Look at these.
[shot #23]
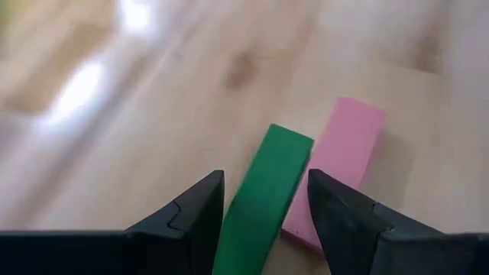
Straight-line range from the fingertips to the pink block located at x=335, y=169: 1.2 in.
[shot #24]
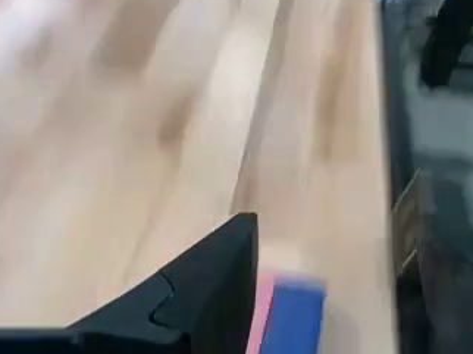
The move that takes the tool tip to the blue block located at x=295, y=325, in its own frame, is 0.5 in left, 3.9 in down and 3.5 in forward.
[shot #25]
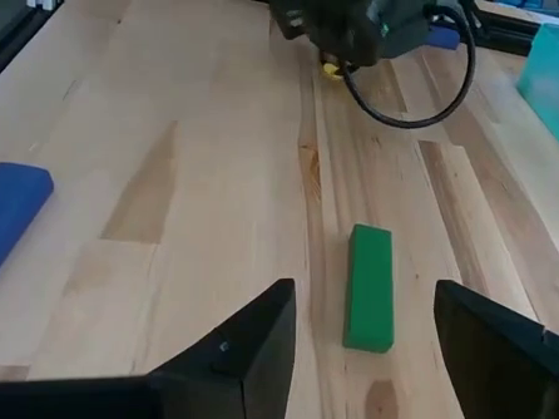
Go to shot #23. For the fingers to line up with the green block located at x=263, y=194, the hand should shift 0.1 in left.
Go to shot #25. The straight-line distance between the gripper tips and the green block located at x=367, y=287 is 4.4 in.
